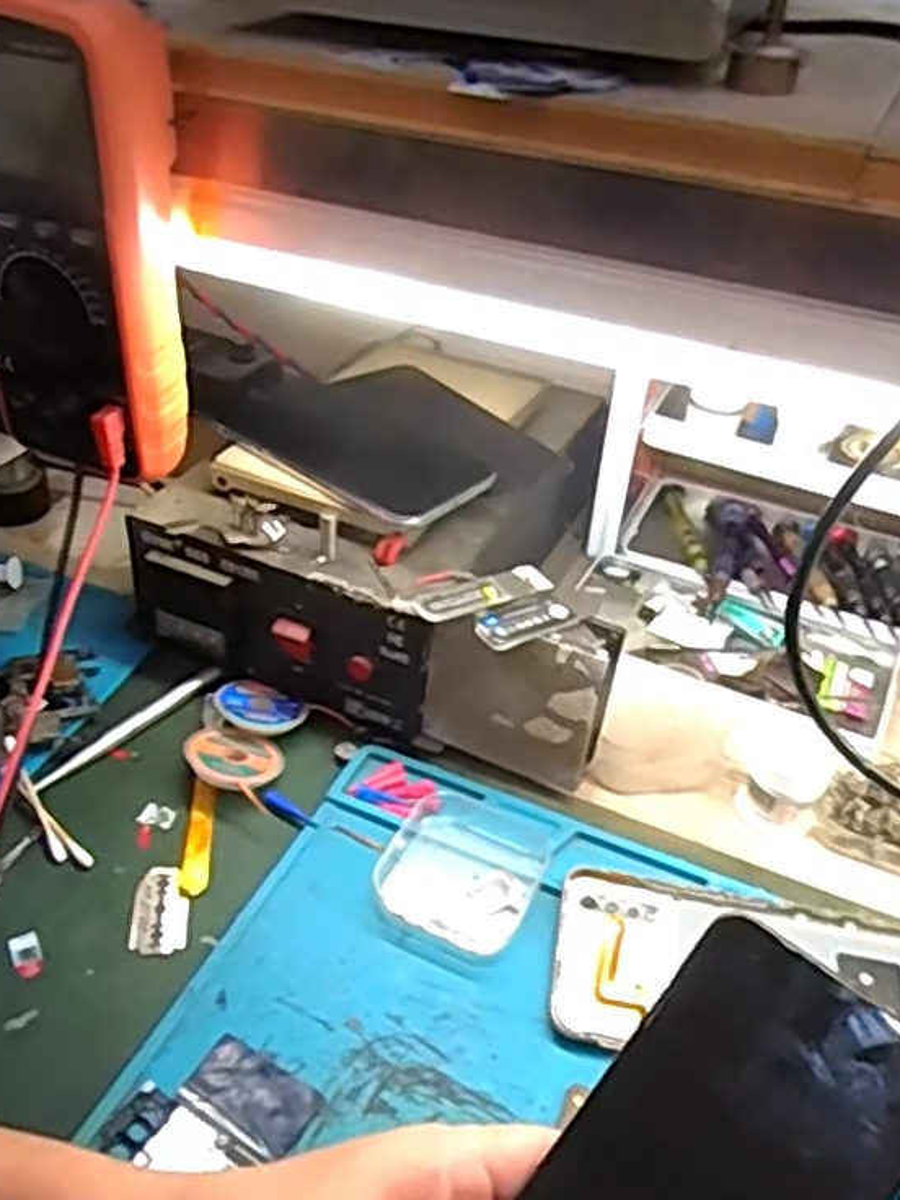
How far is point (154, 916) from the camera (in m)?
0.438
